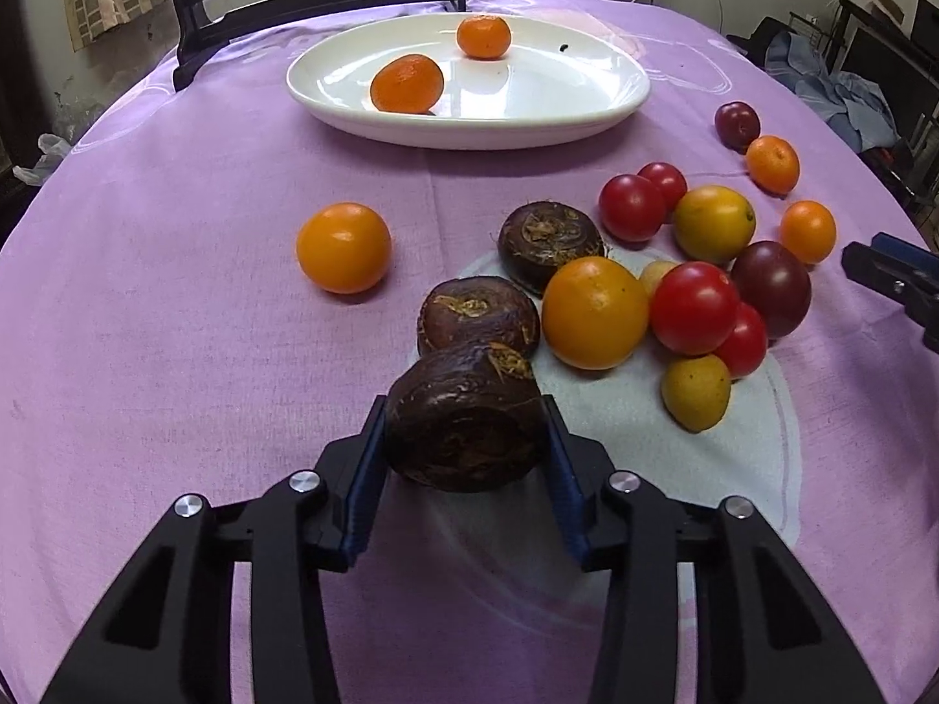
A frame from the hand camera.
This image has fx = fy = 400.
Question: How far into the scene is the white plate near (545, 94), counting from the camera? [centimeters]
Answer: About 24.8 centimeters

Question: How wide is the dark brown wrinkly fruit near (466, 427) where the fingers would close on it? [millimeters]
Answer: About 40 millimeters

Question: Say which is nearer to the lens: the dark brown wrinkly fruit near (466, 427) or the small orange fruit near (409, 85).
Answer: The dark brown wrinkly fruit

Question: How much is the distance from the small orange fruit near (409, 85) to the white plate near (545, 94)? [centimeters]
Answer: About 10.7 centimeters

